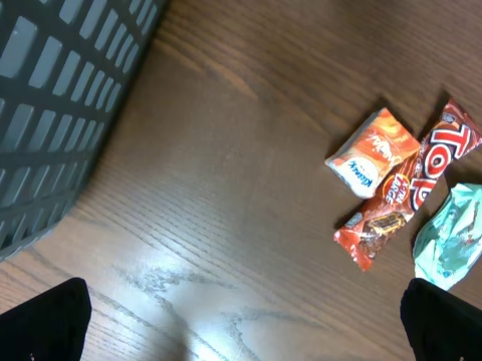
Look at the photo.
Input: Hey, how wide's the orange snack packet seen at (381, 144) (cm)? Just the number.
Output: 4.5
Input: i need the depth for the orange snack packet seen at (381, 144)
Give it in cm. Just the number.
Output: 29.5
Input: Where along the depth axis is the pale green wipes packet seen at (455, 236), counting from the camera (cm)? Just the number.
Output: 30.5
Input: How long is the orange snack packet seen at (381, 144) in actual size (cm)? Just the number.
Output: 7.4
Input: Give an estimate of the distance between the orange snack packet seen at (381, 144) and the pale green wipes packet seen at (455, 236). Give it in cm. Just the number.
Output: 11.4
